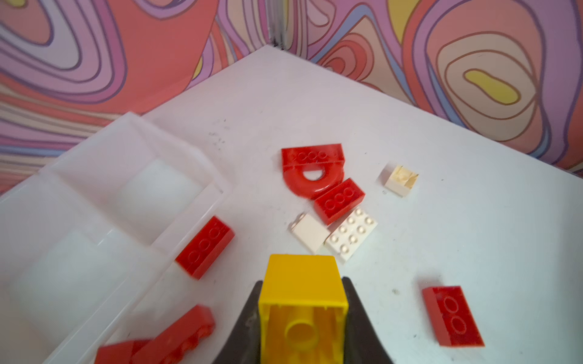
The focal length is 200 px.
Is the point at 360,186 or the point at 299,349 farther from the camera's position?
the point at 360,186

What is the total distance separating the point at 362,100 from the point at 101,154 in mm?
446

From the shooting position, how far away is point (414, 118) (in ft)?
1.28

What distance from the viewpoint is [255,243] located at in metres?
0.27

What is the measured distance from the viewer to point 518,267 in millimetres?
245

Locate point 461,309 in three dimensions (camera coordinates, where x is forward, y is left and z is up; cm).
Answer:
(20.6, -17.0, -12.5)

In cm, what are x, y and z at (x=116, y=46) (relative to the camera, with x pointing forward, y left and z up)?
(36.8, 32.0, 22.2)

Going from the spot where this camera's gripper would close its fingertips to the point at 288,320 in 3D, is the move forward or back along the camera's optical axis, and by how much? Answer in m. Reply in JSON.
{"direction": "back", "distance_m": 0.026}

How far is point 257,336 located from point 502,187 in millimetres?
404

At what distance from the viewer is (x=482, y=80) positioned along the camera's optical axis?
369 millimetres

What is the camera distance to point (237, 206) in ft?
0.98

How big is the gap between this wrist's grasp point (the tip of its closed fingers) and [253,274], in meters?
0.17

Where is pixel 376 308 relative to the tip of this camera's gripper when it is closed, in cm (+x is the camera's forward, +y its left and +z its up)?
(13.3, -9.3, -8.4)

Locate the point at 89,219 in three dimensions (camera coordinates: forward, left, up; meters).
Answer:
(0.204, 0.204, -0.039)

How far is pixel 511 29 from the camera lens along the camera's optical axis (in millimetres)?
310

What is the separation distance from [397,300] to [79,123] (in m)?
0.58

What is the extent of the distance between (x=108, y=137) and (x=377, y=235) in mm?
384

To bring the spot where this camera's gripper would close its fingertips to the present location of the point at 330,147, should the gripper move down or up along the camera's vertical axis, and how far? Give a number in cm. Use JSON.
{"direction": "up", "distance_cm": 9.7}

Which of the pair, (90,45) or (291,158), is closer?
(291,158)

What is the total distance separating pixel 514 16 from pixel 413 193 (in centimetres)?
28.8

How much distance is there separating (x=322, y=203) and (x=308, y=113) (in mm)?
195

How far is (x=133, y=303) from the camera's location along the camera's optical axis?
0.687 feet

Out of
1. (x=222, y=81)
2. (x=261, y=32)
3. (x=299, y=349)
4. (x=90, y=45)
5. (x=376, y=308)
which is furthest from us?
(x=261, y=32)

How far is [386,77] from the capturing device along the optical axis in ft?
1.58

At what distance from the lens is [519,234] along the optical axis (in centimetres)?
26.6

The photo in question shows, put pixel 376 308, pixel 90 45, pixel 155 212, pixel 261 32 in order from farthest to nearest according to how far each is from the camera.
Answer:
pixel 261 32 → pixel 90 45 → pixel 155 212 → pixel 376 308
